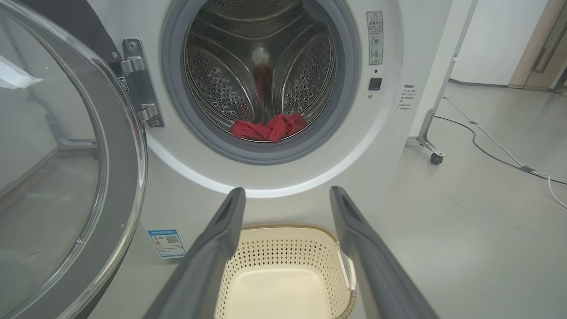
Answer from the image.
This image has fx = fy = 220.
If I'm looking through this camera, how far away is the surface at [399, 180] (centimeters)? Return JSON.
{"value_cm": 87.9}
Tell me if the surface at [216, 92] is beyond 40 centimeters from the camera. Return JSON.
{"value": true}
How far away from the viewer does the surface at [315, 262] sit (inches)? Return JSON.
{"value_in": 19.9}
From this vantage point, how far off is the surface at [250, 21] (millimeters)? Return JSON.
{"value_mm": 524}
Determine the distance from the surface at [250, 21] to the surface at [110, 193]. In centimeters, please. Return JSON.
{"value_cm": 48.4}
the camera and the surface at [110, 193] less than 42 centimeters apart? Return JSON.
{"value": true}
